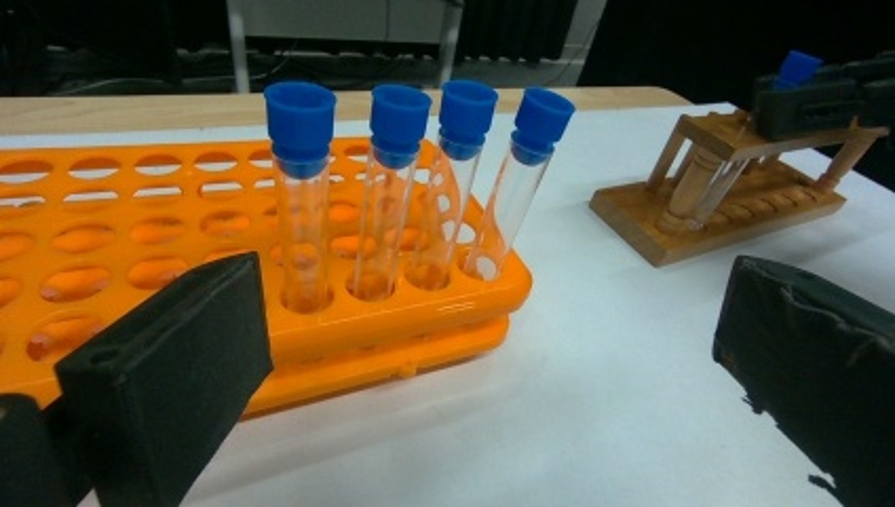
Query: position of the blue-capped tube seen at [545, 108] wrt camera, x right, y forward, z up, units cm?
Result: (2.8, 13.3, 4.2)
